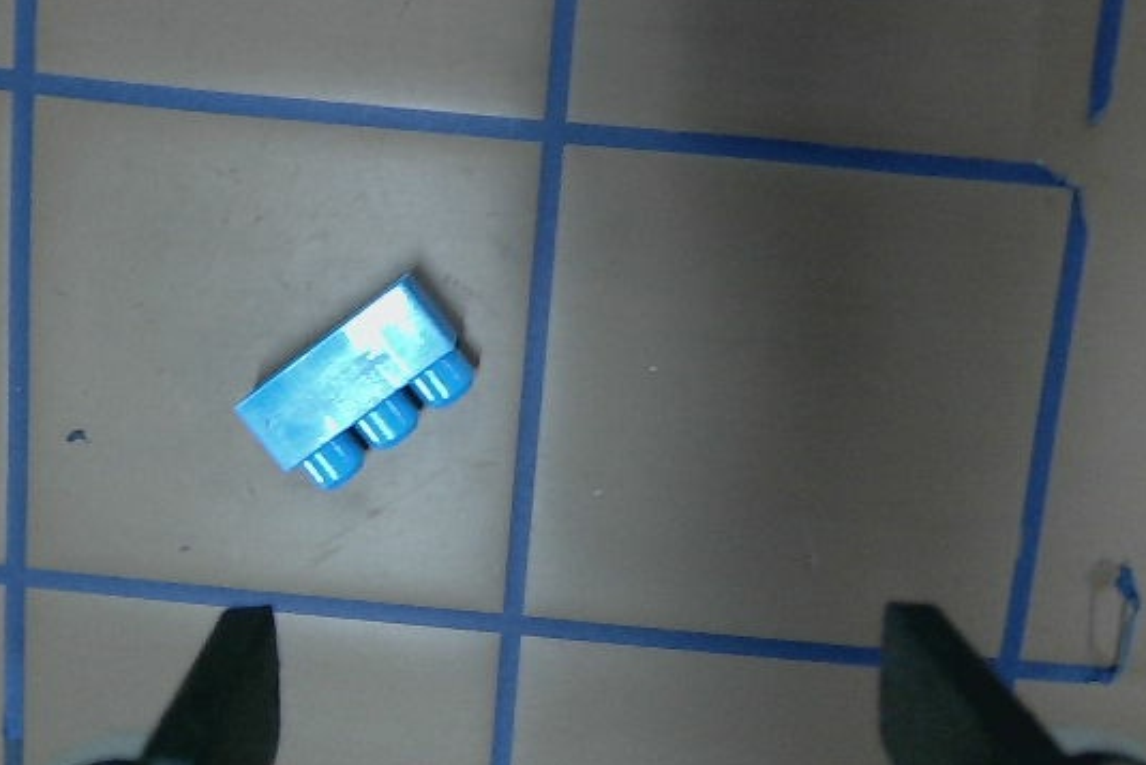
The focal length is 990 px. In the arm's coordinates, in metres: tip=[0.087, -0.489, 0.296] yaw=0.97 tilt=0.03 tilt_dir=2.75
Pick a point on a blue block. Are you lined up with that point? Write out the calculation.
Blue block: pixel (354, 391)
Spot straight below the gripper: (545, 333)
Error right in the picture: about -0.085 m
Error up in the picture: about -0.019 m
Picture right, in the arm's axes = (cos(yaw), sin(yaw)) = (cos(0.97), sin(0.97)) = (0.565, 0.825)
Picture up, in the arm's axes = (-sin(yaw), cos(yaw)) = (-0.825, 0.565)
Move = error right * picture right + error up * picture up = -0.085 * (0.565, 0.825) + (-0.019) * (-0.825, 0.565) = (-0.032, -0.081) m
New position = tip + move = (0.087, -0.489) + (-0.032, -0.081) = (0.055, -0.570) m
Distance to move = sqrt((-0.032)^2 + (-0.081)^2) = 0.087 m
Lined up (within 0.02 m)? 0.087 >= 0.02, so no
